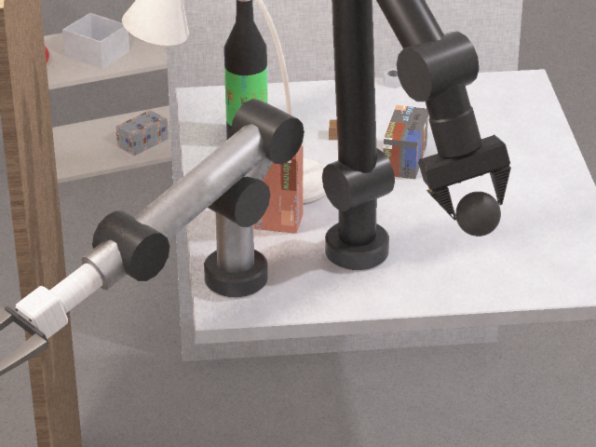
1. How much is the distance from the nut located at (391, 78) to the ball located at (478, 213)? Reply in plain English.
Close to 0.85 metres.
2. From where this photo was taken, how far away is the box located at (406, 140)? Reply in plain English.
Its depth is about 3.09 metres.
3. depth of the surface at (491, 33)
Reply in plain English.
About 3.70 metres.
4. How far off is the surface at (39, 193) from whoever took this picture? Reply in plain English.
Roughly 2.95 metres.
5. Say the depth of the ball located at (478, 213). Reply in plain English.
I'd say 2.58 metres.
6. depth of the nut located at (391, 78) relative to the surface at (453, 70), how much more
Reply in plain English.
0.88 metres farther.
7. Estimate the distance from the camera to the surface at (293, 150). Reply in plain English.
2.78 metres or so.
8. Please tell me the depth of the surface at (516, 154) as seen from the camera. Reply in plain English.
It's about 3.19 metres away.
